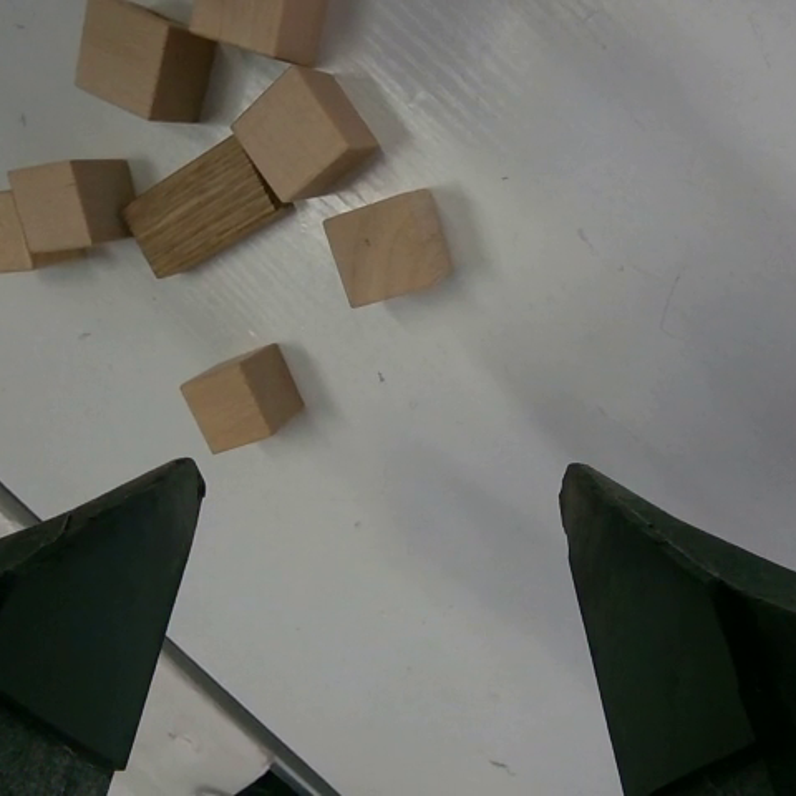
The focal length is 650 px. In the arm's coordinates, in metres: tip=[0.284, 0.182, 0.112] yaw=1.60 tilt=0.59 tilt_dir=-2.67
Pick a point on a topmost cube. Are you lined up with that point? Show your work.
Topmost cube: pixel (279, 29)
Spot straight below the gripper: (467, 355)
Gap right in the image ≈ -0.054 m
Gap up in the image ≈ 0.106 m
Image right, in the arm's axes = (cos(yaw), sin(yaw)) = (cos(1.60), sin(1.60)) = (-0.029, 1.000)
Image up, in the arm's axes = (-sin(yaw), cos(yaw)) = (-1.000, -0.029)
Move = gap right × image right + gap up × image up = -0.054 × (-0.029, 1.000) + 0.106 × (-1.000, -0.029) = (-0.104, -0.057) m
Goal = tip + move = (0.284, 0.182) + (-0.104, -0.057) = (0.180, 0.125) m
Length of the move = √((-0.104)² + (-0.057)²) = 0.119 m
Lined up (within 0.02 m)? 0.119 ≥ 0.02, so no
